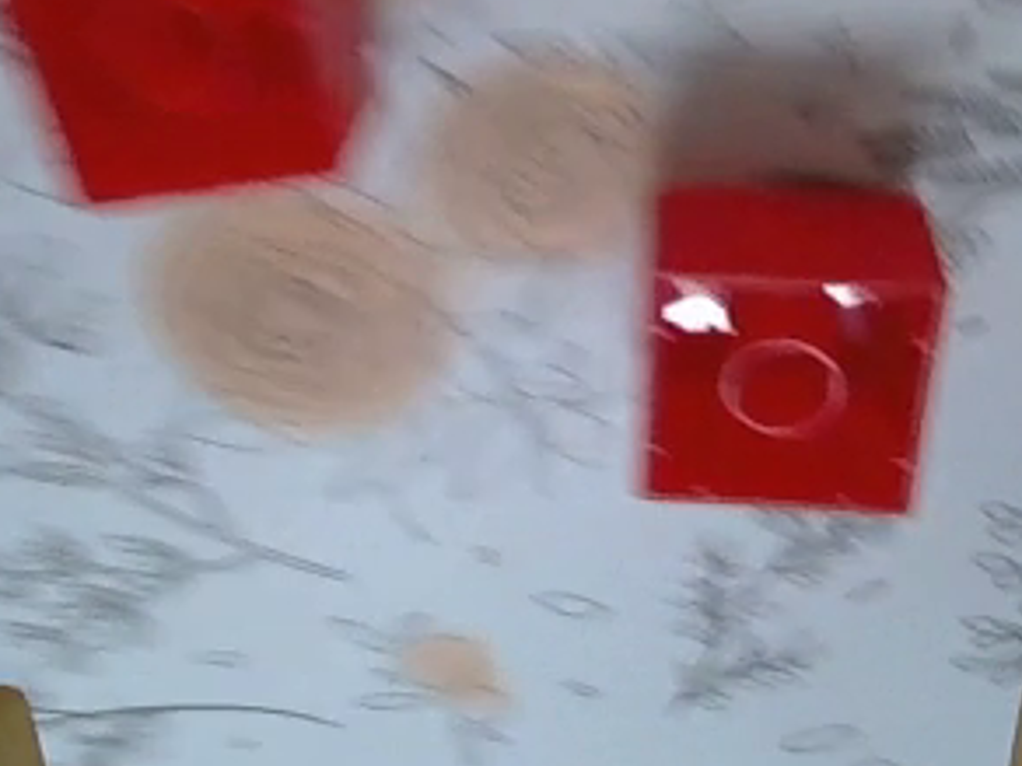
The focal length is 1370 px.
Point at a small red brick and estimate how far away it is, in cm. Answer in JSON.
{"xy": [789, 341], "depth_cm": 14.7}
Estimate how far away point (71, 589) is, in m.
0.213
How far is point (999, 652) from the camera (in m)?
0.196
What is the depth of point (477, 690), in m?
0.213
